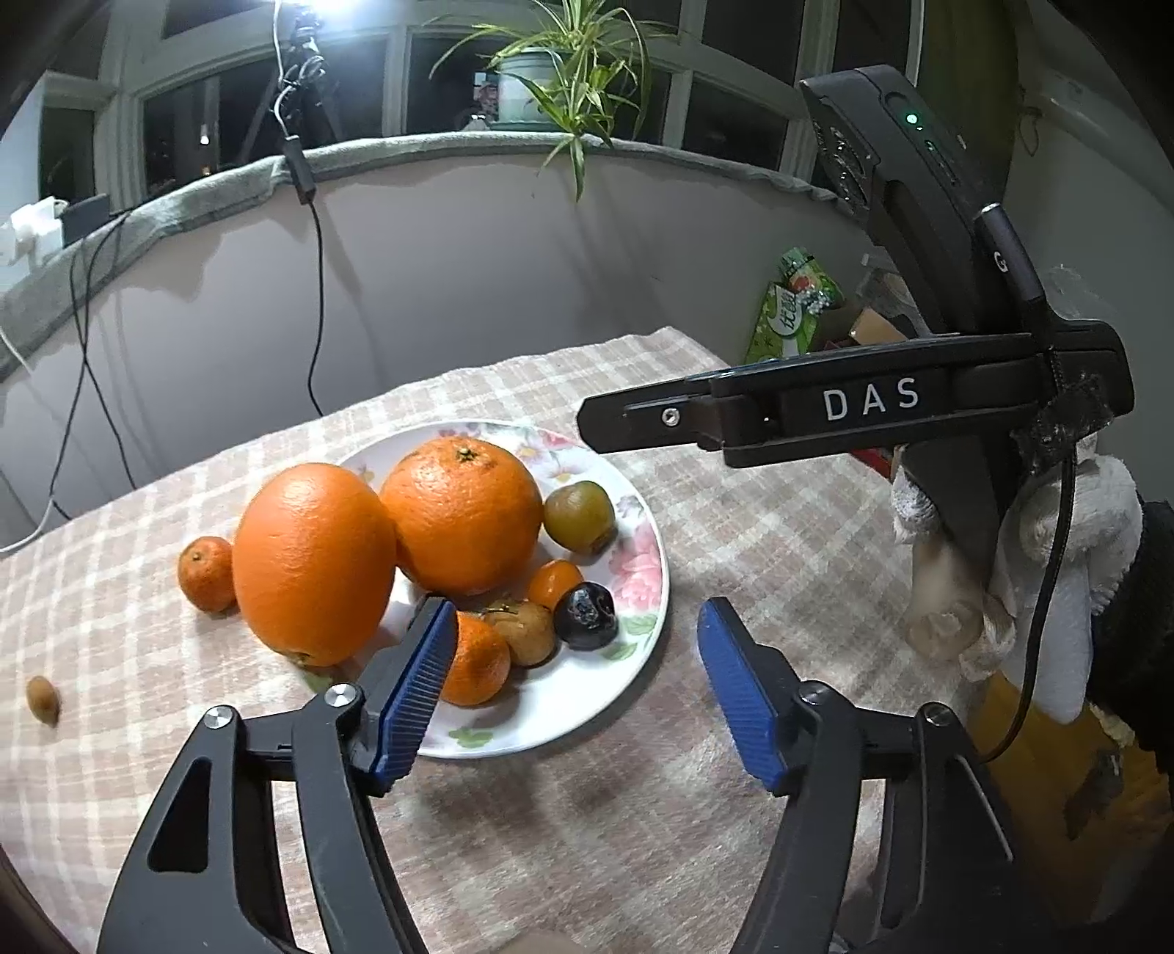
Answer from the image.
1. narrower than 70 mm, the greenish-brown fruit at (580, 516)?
Yep
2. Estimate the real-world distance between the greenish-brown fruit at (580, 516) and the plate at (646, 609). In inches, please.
Roughly 1.9 in.
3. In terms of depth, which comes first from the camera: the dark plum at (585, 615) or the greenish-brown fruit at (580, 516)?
The dark plum, I think.
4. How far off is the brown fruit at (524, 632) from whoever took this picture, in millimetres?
It's 164 mm away.
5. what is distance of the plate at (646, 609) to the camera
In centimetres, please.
The camera is 17.6 cm from the plate at (646, 609).
